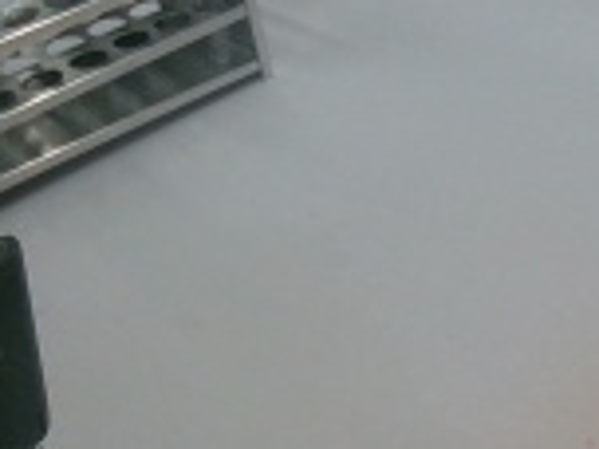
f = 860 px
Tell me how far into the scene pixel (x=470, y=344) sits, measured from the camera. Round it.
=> Estimated at 11 inches.
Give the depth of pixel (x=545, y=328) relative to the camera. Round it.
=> Approximately 11 inches.
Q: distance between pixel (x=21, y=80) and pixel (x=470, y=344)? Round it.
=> Around 9 inches.
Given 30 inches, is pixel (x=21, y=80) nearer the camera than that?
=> Yes.
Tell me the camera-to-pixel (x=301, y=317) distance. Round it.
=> Around 12 inches.
